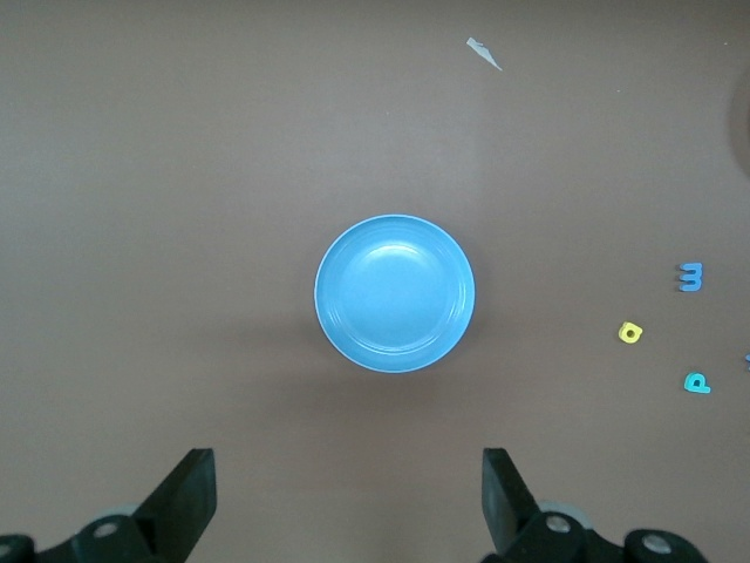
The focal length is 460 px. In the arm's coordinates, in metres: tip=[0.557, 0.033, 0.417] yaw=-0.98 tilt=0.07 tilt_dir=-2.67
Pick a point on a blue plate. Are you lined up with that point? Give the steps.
Blue plate: at (394, 282)
Going straight down, the gripper lands at: (373, 284)
Gap right in the picture ≈ 0.027 m
Gap up in the picture ≈ 0.002 m
Picture right, in the arm's axes = (cos(yaw), sin(yaw)) = (cos(-0.98), sin(-0.98)) = (0.557, -0.830)
Picture up, in the arm's axes = (-sin(yaw), cos(yaw)) = (0.830, 0.557)
Move = gap right × picture right + gap up × picture up = 0.027 × (0.557, -0.830) + 0.002 × (0.830, 0.557) = (0.017, -0.021) m
New position = tip + move = (0.557, 0.033) + (0.017, -0.021) = (0.574, 0.012) m
Distance to move = √(0.017² + (-0.021)²) = 0.027 m
Lined up (within 0.02 m)? 0.027 ≥ 0.02, so no
